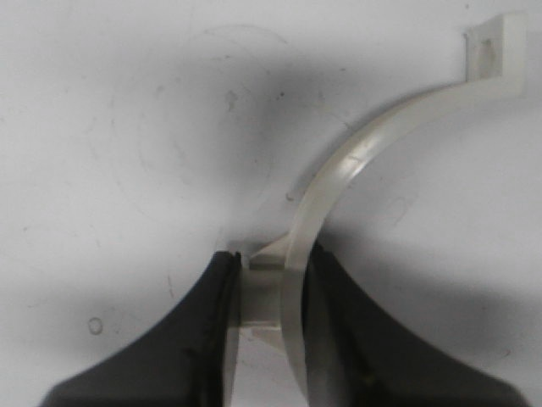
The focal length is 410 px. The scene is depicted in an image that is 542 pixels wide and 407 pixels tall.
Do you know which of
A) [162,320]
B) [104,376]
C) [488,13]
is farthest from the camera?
[488,13]

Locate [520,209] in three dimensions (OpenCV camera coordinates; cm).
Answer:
(7.5, 0.7, 12.7)

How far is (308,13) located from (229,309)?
0.279ft

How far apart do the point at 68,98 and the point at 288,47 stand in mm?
68

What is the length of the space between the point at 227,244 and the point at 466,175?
76 millimetres

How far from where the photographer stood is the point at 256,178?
0.418 ft

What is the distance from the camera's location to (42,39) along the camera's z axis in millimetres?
124

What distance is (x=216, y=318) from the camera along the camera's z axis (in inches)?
3.28

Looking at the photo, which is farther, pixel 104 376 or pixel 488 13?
pixel 488 13

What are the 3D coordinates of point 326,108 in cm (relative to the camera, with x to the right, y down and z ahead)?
(1.6, -2.3, 12.5)

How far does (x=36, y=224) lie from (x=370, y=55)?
114 mm

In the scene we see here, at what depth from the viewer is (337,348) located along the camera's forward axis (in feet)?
0.256

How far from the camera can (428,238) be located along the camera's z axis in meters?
0.129

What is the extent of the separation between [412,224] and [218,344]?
0.076 metres

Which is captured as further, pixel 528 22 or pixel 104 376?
pixel 528 22

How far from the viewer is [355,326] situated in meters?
0.079

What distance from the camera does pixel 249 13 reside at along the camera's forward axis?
4.80 inches

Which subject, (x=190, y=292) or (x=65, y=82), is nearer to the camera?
(x=190, y=292)

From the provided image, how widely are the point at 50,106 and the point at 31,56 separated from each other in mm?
15

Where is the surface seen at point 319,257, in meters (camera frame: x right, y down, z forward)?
(0.013, 0.020, 0.115)

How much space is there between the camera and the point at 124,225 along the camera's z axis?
130 millimetres

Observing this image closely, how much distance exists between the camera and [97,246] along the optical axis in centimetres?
13.1

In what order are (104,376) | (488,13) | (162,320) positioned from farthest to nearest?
(488,13) > (162,320) > (104,376)
